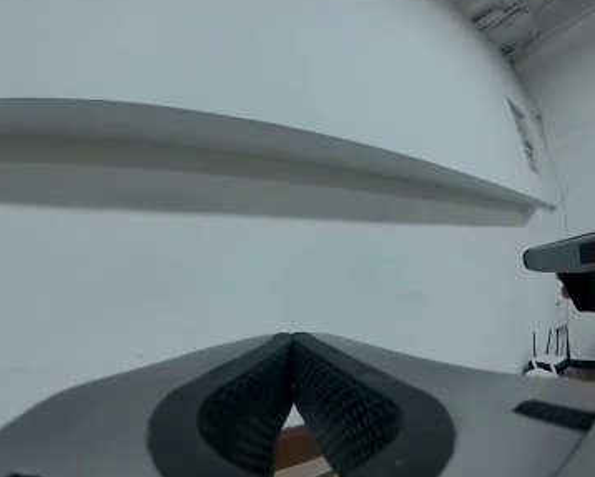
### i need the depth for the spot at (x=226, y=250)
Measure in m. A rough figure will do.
around 0.55 metres

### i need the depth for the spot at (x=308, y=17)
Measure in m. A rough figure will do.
around 0.53 metres

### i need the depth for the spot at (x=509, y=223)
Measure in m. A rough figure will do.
around 1.22 metres

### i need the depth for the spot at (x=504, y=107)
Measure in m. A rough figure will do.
around 1.17 metres

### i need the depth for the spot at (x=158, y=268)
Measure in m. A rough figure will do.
around 0.48 metres

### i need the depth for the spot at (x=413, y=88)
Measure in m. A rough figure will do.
around 0.69 metres

